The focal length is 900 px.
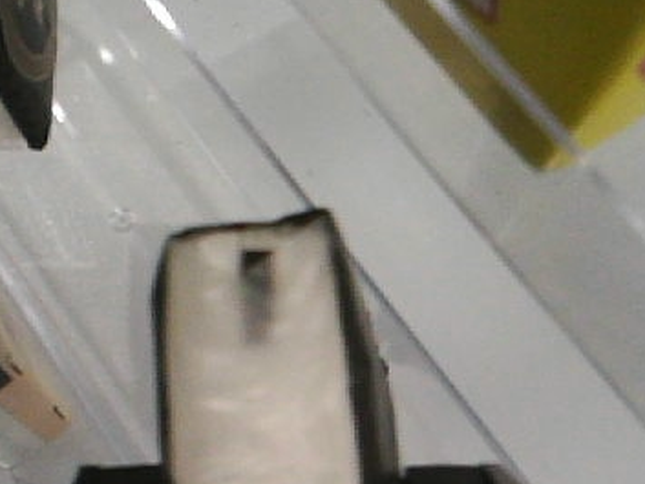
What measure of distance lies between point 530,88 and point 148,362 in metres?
0.164

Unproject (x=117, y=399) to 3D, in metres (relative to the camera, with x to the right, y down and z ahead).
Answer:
(-0.057, 0.044, 0.245)

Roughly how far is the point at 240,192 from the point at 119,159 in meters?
0.038

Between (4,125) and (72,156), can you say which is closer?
(4,125)

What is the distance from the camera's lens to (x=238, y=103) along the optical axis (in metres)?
0.288

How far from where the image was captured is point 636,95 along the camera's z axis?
11.4cm

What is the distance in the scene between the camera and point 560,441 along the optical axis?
0.257 m

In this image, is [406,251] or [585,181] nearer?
[585,181]

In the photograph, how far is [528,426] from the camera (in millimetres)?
258

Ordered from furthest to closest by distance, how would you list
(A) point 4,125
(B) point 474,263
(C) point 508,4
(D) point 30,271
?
(B) point 474,263 → (D) point 30,271 → (A) point 4,125 → (C) point 508,4

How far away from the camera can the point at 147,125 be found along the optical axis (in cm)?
28.1

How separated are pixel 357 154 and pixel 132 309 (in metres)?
0.086

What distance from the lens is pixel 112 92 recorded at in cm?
28.4

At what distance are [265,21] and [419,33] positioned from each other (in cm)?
18.5

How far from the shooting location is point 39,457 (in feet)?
0.784

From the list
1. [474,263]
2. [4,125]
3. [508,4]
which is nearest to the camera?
[508,4]

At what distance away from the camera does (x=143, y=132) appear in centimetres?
28.0

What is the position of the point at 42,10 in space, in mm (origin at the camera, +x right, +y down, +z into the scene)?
(-56, -47, 182)

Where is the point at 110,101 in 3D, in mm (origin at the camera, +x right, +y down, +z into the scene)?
(-67, -44, 283)

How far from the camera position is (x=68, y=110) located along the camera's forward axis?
279 millimetres

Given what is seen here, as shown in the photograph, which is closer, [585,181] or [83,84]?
[585,181]

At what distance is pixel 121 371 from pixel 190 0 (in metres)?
0.129

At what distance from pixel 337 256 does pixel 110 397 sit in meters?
0.159
